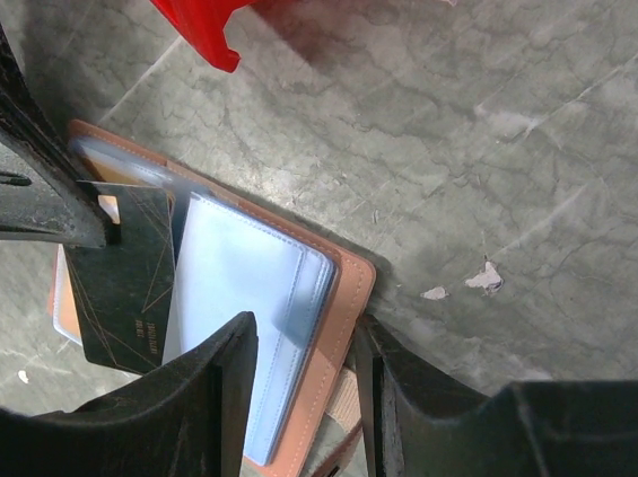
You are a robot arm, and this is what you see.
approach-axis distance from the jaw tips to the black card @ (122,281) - 2.9 centimeters
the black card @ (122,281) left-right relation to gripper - Left
